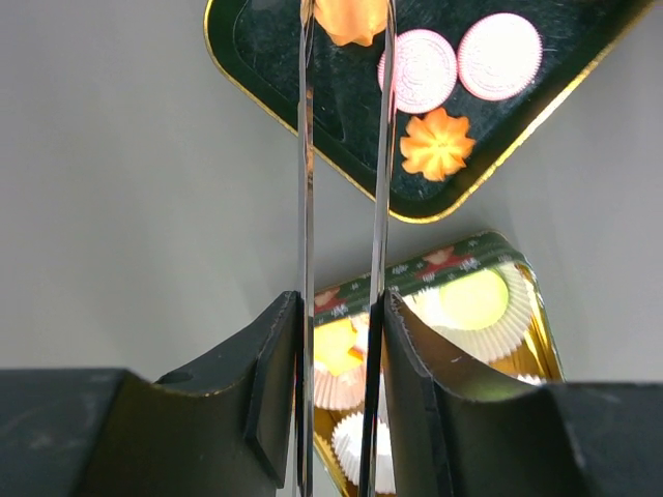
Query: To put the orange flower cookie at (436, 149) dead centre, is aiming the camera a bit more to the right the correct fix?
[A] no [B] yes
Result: B
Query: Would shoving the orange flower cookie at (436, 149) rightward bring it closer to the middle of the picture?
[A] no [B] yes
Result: A
